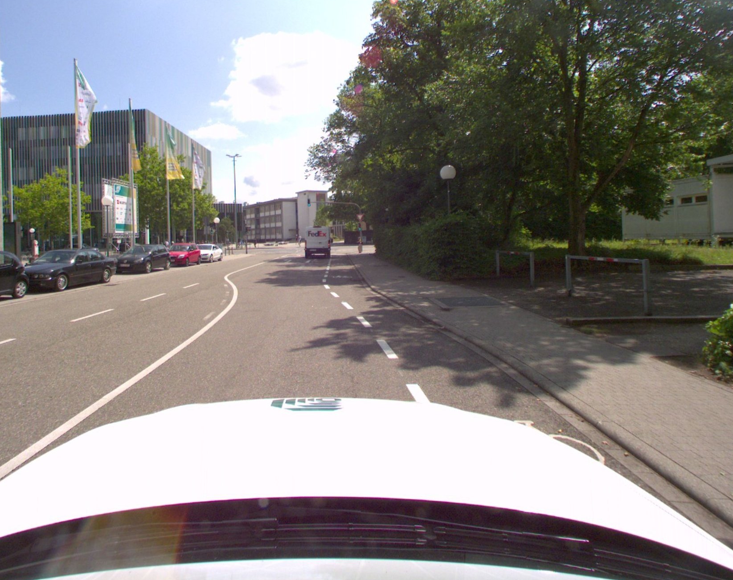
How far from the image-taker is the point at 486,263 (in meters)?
15.0

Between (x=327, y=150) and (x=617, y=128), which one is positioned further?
(x=327, y=150)

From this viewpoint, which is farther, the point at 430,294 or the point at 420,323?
the point at 430,294

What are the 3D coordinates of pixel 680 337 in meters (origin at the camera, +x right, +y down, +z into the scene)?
(4.03, 0.55, 6.50)

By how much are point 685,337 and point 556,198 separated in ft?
38.8

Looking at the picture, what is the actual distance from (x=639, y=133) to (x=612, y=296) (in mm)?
7546

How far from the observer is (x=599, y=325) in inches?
287

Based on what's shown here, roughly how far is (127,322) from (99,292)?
22.6 feet

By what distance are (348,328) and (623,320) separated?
422cm

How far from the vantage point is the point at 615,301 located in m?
9.52

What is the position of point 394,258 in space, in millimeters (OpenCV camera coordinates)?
(1420, -1795, 25022)

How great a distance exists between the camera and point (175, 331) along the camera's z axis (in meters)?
6.97

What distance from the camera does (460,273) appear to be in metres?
14.7

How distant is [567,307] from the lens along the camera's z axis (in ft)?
29.2

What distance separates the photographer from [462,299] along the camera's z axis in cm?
1038

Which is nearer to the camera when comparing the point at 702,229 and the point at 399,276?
the point at 399,276

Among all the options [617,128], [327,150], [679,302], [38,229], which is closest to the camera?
[679,302]

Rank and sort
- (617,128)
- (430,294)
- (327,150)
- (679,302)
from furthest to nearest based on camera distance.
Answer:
1. (327,150)
2. (617,128)
3. (430,294)
4. (679,302)

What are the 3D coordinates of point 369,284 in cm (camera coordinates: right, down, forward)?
(1, -19, 1428)

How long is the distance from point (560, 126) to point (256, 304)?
35.7ft

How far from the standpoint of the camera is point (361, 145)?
2244 centimetres

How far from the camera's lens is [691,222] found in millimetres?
26508

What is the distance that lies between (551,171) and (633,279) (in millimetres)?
4497
